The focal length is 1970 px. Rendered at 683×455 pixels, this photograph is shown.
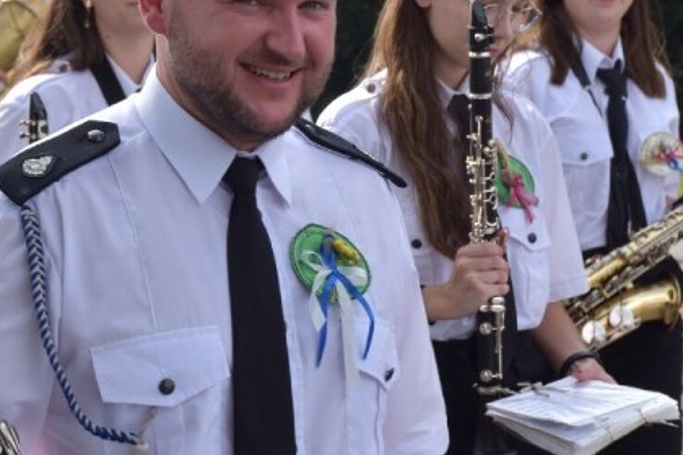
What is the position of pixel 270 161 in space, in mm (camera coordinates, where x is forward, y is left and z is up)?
(2871, 103, 96)

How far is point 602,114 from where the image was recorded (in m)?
5.77

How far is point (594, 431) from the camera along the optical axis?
156 inches

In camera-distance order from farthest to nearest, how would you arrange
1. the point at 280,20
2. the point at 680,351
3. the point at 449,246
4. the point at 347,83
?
1. the point at 347,83
2. the point at 680,351
3. the point at 449,246
4. the point at 280,20

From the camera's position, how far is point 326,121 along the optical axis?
15.6 feet

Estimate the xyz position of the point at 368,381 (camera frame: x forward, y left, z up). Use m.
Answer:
(2.89, -0.04, -0.23)

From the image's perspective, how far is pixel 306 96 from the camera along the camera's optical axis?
109 inches

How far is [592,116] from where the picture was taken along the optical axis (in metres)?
5.72

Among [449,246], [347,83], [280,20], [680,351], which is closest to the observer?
[280,20]

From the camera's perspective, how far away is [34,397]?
2.69m

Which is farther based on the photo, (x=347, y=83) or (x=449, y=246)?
(x=347, y=83)

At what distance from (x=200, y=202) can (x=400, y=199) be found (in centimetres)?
186

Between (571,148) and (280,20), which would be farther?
(571,148)

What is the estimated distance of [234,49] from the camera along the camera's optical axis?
8.90 feet

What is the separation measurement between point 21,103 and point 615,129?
67.5 inches

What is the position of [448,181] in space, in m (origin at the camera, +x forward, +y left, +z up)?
(4.56, -0.25, 0.11)

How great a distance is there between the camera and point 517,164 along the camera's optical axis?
466cm

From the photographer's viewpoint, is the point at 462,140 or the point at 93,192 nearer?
the point at 93,192

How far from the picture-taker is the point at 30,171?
8.85 feet

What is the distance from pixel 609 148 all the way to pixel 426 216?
1286 millimetres

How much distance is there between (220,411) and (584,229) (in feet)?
10.4

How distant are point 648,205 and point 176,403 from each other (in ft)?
11.2

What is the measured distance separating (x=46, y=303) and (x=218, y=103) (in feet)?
1.21
